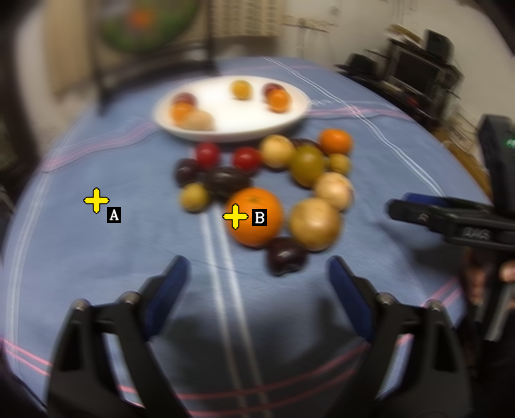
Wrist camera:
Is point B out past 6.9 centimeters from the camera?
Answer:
Yes
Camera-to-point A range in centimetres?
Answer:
18.6 centimeters
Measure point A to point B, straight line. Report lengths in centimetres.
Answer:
19.1 centimeters
